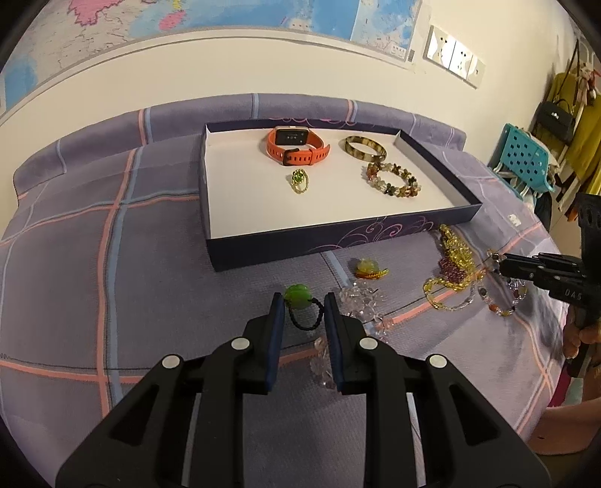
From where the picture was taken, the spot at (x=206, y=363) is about 7 cm away.
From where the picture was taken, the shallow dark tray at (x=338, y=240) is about 17 cm away.
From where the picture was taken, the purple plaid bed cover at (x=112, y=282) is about 12 cm away.
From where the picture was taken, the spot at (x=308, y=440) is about 9 cm away.
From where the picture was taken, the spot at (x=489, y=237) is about 23 cm away.
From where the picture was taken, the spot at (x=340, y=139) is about 30 cm away.
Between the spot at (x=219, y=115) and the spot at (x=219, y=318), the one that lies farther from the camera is the spot at (x=219, y=115).
